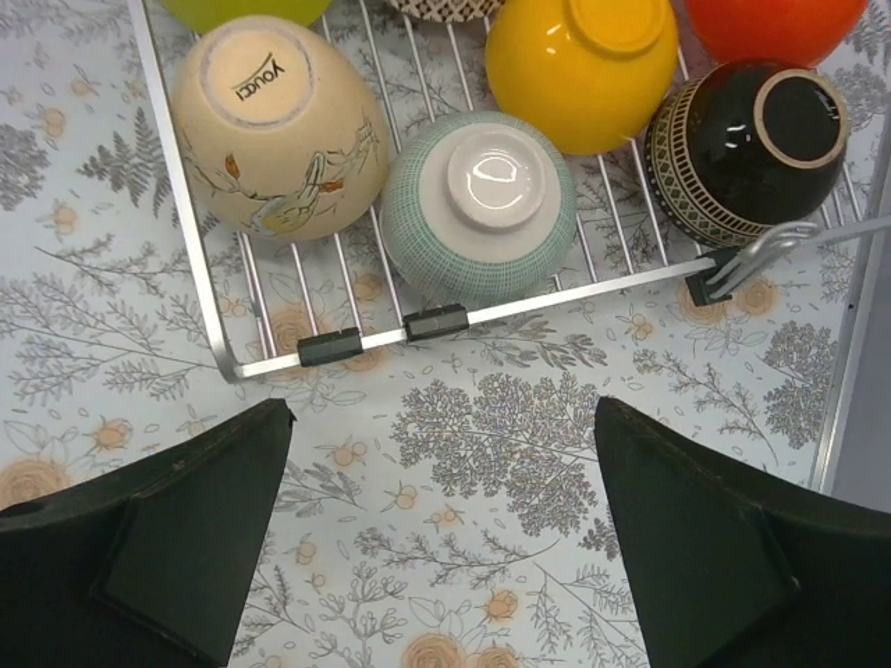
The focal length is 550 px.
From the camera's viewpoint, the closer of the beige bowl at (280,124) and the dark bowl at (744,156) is the beige bowl.
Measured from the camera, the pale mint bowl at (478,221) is ten inches away.
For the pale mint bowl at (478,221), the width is four inches.
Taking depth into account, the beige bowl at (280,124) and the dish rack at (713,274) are ten inches apart.
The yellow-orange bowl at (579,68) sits eleven inches from the camera.
